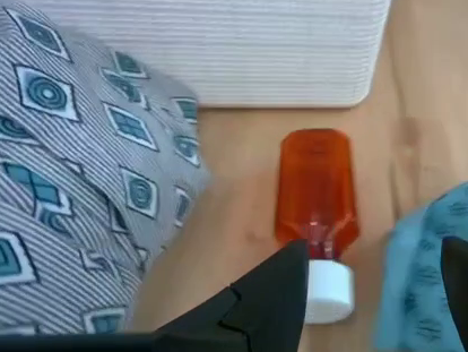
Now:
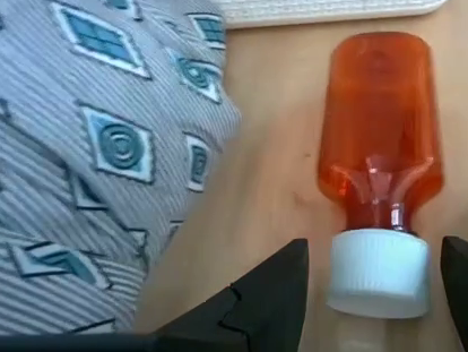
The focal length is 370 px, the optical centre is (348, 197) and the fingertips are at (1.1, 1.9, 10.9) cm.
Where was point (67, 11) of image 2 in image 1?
[111, 109]
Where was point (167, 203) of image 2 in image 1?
[162, 233]
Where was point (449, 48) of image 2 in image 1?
[365, 132]
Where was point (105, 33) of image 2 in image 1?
[132, 121]
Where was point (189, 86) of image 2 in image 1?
[180, 155]
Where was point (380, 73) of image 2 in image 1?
[317, 157]
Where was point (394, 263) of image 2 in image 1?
[330, 281]
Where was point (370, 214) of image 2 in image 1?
[311, 251]
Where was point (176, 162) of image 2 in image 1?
[170, 206]
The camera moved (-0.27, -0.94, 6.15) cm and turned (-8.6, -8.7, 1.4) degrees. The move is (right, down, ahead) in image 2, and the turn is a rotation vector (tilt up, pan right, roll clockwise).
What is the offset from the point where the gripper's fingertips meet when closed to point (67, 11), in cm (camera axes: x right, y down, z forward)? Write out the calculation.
In image 1: (111, 109)
Lens distortion: small
Without the rotation = (111, 109) rotated by (8.6, 8.7, -1.4) degrees = (173, 63)
Parallax in x = 173 - 67 = 106 px
Pixels from centre = 173 - 348 = -175 px
Depth = (focal length * move right - pixels from centre * move ahead) / parallax = (370 * (-0.27) - (-175) * 6.15) / 106 = (-99.9 - (-1076.25)) / 106 = 976.35 / 106 = 9.2 cm
Right of the camera = (x - centre x) * depth / focal length = (67 - 348) * 9.2 / 370 = -7.0 cm
Down from the camera = (y - centre y) * depth / focal length = (11 - 197) * 9.2 / 370 = -4.6 cm
From the fingertips = (right, down, depth) - fingertips = (-7.0, -4.6, 9.2) - (1.1, 1.9, 10.9) = (-8.1, -6.5, -1.7) cm
Between the fingers? no
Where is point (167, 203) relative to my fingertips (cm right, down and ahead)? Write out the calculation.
In image 1: (162, 233)
Lens distortion: small
Without the rotation = (162, 233) rotated by (8.6, 8.7, -1.4) degrees = (229, 180)
Parallax in x = 229 - 167 = 62 px
Pixels from centre = 229 - 348 = -119 px
Depth = (focal length * move right - pixels from centre * move ahead) / parallax = (370 * (-0.27) - (-119) * 6.15) / 62 = (-99.9 - (-731.85)) / 62 = 631.95 / 62 = 10.2 cm
Right of the camera = (x - centre x) * depth / focal length = (167 - 348) * 10.2 / 370 = -5.0 cm
Down from the camera = (y - centre y) * depth / focal length = (203 - 197) * 10.2 / 370 = 0.2 cm
From the fingertips = (right, down, depth) - fingertips = (-5.0, 0.2, 10.2) - (1.1, 1.9, 10.9) = (-6.1, -1.7, -0.7) cm
Between the fingers? no
